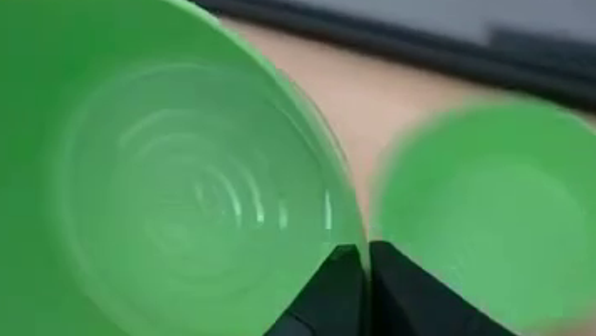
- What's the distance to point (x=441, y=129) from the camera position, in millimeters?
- About 285 mm from the camera.
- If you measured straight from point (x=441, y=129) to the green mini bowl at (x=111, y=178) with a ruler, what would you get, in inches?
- My estimate is 7.4 in.
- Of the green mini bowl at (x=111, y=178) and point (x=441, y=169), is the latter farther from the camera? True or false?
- true
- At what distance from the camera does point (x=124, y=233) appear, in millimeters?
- I'd say 152 mm.
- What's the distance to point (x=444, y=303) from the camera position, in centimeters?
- Estimated at 7.6 cm.
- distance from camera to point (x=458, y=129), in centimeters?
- About 28.7 cm.
